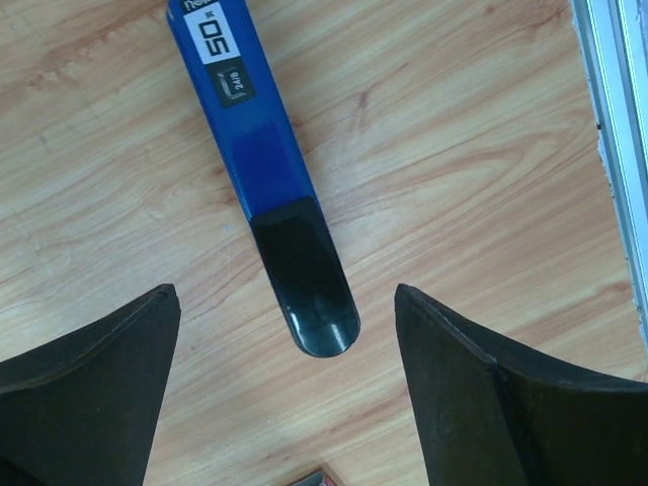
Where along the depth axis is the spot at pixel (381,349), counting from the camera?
26.3 cm.
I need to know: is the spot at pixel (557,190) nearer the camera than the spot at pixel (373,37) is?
Nope.
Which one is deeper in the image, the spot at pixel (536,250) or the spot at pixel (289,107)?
The spot at pixel (536,250).
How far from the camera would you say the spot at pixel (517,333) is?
27.6 cm.
